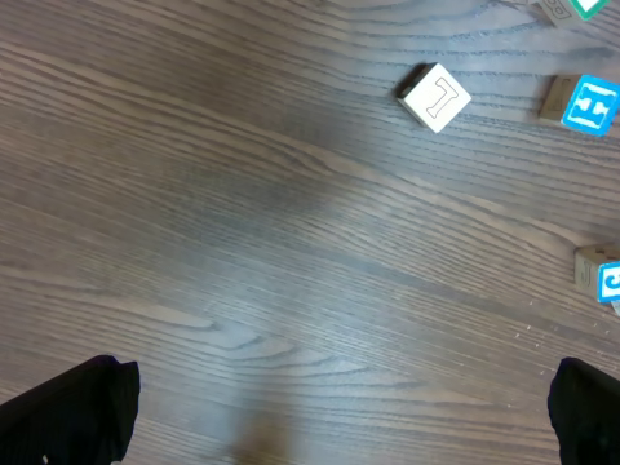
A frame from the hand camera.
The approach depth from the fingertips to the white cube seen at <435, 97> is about 7.6in.
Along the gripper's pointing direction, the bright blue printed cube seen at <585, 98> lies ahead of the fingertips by 7.5in.
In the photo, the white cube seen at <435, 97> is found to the right of the gripper.
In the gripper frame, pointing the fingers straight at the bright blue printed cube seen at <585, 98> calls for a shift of 6.2in right and 1.4in up.
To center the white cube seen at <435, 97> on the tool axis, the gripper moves 2.6in right and 1.4in up.
